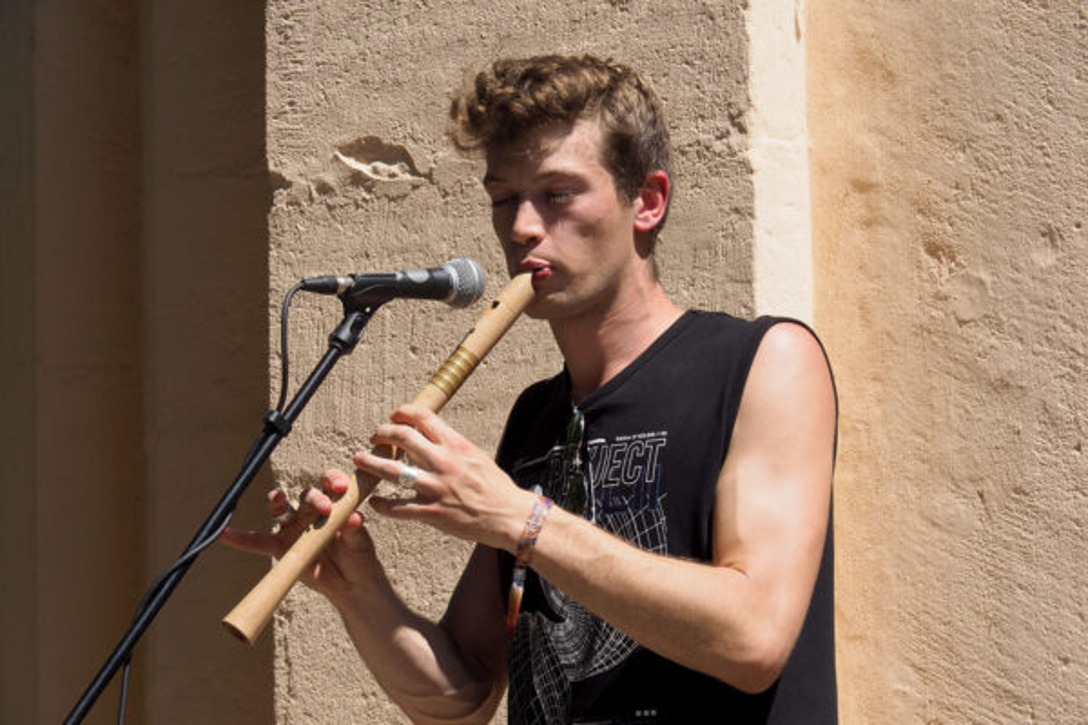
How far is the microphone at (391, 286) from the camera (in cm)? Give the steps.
Edge pixels: (298, 284), (486, 282)
Physical span across the line of sight ≈ 27.1 cm
Apparent span = √((486 - 298)² + (284 - 282)²) = 188 px
Focal length ≈ 3070 px
Distance = focal length · physical span / apparent span = 3070 · 27.1 / 188 = 442.5 cm
